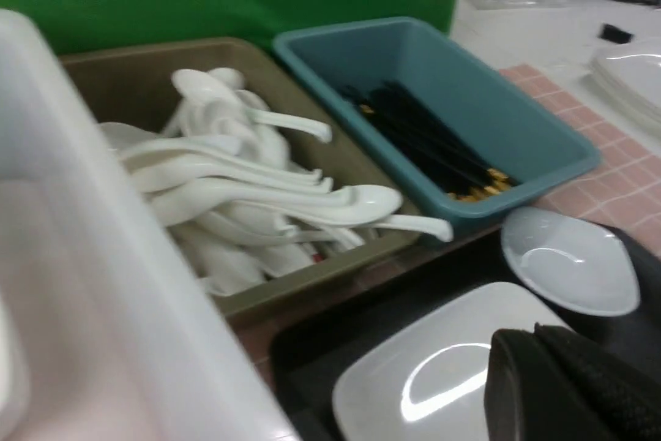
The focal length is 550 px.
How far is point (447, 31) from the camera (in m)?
0.834
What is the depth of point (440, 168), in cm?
62.3
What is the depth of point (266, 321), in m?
0.452
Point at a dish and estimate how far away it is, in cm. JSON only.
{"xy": [565, 256], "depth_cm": 56.6}
